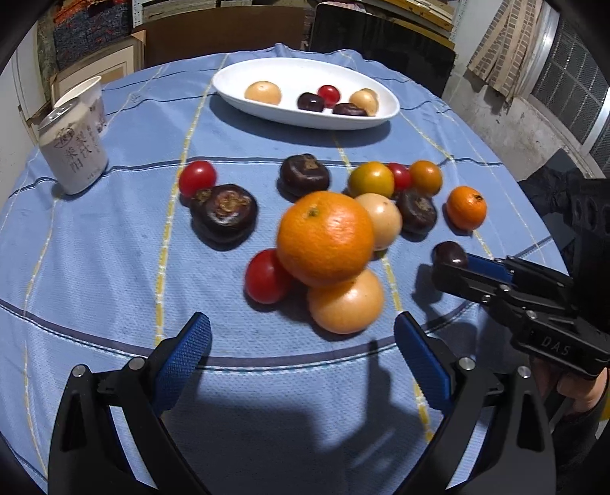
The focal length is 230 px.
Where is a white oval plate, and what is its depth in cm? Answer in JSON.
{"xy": [297, 76], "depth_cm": 32.1}
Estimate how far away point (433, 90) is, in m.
1.148
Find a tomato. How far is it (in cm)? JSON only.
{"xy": [267, 279], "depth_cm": 12.1}
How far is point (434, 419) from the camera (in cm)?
10.7
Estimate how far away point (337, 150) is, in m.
0.227
